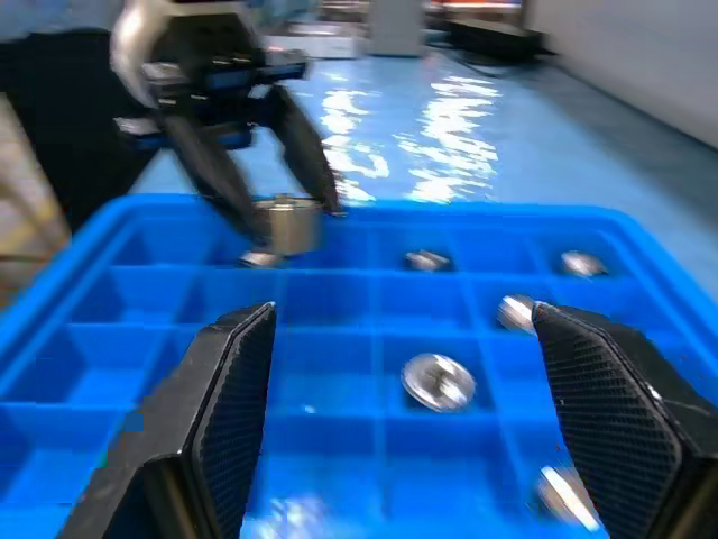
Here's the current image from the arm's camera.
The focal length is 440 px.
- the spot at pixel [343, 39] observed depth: 89.2 centimeters
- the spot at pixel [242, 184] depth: 17.9 centimeters
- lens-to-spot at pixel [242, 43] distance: 19.4 centimeters
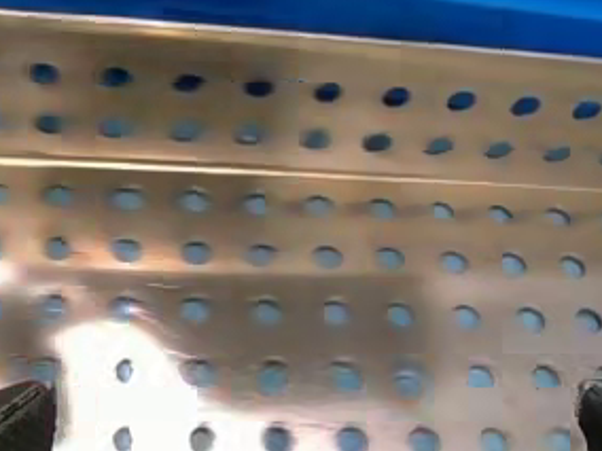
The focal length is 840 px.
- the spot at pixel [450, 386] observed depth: 17.0 centimeters
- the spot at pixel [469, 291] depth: 18.6 centimeters
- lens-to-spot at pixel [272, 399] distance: 16.0 centimeters
